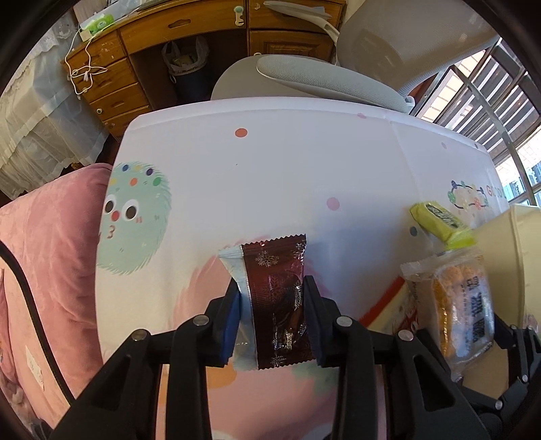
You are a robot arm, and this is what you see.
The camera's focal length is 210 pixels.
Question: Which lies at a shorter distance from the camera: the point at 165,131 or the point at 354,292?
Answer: point at 354,292

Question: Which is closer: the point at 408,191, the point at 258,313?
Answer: point at 258,313

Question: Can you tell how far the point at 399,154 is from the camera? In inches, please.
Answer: 7.8

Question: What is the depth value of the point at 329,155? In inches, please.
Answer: 7.5

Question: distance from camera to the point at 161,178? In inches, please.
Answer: 7.0

